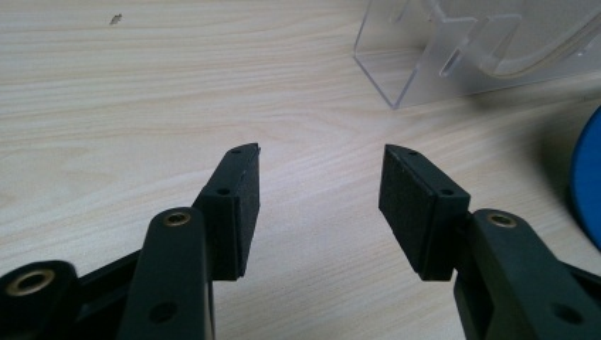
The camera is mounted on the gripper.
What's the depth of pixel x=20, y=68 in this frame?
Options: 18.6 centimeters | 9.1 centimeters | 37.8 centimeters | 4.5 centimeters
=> 18.6 centimeters
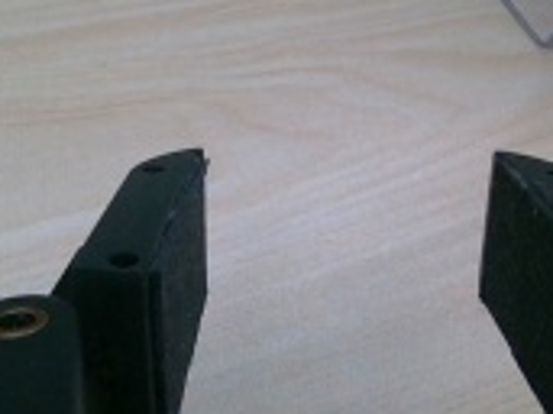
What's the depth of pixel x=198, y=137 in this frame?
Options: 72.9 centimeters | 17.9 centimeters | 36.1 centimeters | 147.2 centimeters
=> 17.9 centimeters
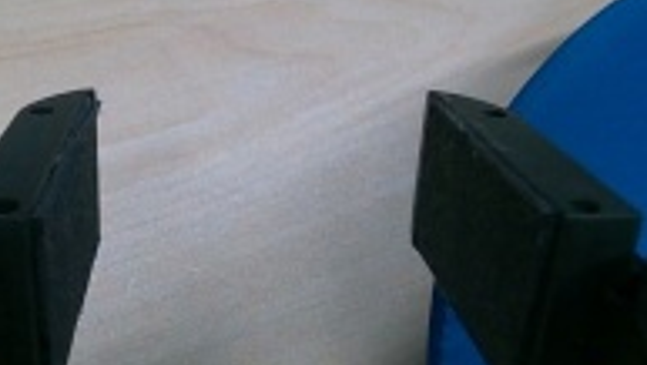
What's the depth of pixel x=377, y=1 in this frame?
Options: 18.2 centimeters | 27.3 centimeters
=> 18.2 centimeters
